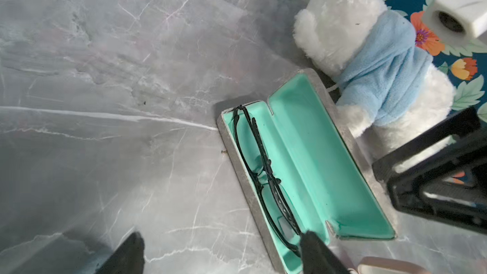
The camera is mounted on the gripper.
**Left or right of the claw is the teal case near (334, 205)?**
Right

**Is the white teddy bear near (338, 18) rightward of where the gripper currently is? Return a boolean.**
True

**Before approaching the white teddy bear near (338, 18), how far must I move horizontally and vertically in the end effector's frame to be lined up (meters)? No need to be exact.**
0.14 m right / 0.06 m up

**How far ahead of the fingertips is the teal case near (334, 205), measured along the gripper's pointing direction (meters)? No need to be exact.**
About 0.11 m

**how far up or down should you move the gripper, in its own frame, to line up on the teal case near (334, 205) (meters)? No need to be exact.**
0.10 m down

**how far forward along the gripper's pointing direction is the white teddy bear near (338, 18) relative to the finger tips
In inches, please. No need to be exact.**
About 9 in

